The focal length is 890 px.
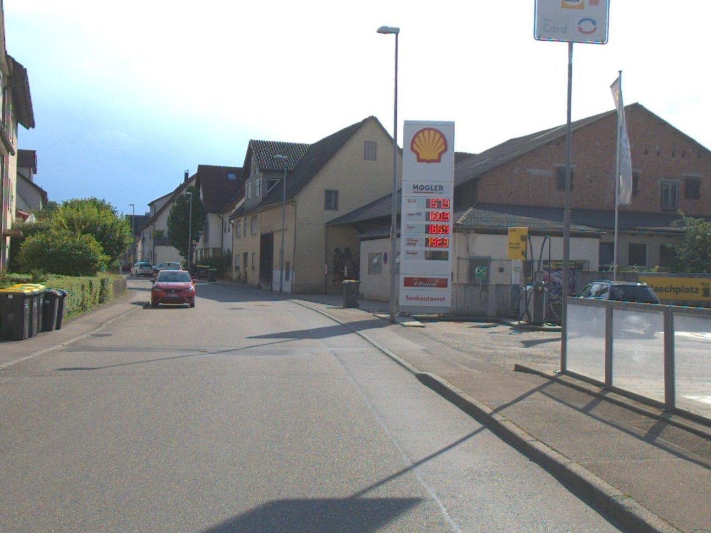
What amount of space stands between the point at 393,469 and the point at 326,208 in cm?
5003

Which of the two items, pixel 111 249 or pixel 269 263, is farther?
pixel 269 263

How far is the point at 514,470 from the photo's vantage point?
22.9ft

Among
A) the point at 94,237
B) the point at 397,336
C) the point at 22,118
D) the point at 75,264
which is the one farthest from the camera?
the point at 22,118

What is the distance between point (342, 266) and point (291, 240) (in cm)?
379

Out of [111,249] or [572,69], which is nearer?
[572,69]

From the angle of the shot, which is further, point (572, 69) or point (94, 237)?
point (94, 237)

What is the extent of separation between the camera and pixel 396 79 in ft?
83.6

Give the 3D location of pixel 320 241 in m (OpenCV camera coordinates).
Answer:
(-2.22, -1.55, 56.48)

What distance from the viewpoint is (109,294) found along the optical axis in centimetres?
3436

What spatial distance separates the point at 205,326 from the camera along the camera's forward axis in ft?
81.8

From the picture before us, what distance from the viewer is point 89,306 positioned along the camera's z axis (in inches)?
1103

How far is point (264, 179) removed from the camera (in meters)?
65.7

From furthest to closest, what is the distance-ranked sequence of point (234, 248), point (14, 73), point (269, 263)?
point (234, 248) > point (269, 263) > point (14, 73)

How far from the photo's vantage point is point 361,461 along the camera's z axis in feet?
24.1

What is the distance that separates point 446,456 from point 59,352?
39.1 ft

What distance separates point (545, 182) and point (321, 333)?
27.0 m

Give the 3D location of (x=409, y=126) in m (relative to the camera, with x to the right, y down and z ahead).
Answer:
(1.79, -4.40, 29.38)

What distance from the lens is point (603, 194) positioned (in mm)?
48005

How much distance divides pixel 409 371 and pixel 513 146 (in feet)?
145

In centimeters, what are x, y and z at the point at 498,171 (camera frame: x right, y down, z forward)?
(735, -464, 4603)

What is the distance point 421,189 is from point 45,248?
48.1 feet

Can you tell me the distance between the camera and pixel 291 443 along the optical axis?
8048 mm
